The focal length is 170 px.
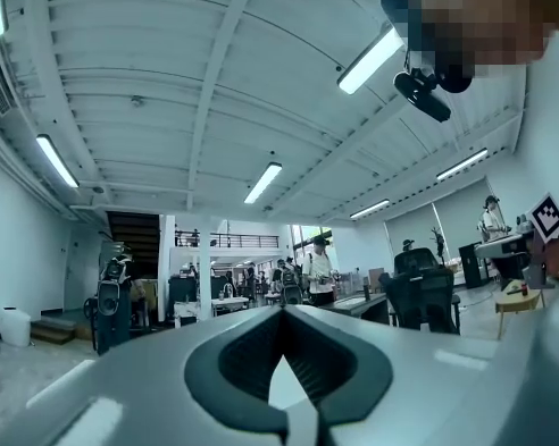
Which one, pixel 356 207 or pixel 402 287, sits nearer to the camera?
pixel 402 287

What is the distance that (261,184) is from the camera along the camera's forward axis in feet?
8.796

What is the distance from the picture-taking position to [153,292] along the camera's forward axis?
2.915 meters

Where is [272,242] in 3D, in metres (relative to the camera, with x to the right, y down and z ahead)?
(-0.226, 0.586, 5.153)

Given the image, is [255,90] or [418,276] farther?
[255,90]

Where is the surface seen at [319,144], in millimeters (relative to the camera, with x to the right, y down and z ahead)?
(597, -1173, 2390)

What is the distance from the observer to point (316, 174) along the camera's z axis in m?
2.900

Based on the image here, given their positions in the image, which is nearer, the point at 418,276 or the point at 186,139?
the point at 418,276

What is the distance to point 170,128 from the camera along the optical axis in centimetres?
178.0

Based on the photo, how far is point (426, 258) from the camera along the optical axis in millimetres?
1029

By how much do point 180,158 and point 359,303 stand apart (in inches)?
122.55

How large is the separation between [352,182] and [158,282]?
4769 mm

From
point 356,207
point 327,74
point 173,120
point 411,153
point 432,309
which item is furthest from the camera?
point 356,207

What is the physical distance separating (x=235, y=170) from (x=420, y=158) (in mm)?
3615

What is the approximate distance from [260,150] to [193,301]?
3.201m

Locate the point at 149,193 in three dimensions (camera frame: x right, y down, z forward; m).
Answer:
(-2.703, -0.616, 3.068)

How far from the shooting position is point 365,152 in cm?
260.9

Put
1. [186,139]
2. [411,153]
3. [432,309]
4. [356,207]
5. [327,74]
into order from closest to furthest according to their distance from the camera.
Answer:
1. [432,309]
2. [327,74]
3. [186,139]
4. [411,153]
5. [356,207]

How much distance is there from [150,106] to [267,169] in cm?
165.4

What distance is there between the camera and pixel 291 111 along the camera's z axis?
1822 mm

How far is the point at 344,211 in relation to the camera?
4637mm

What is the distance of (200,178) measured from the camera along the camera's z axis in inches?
113.85

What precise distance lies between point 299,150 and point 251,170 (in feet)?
2.931
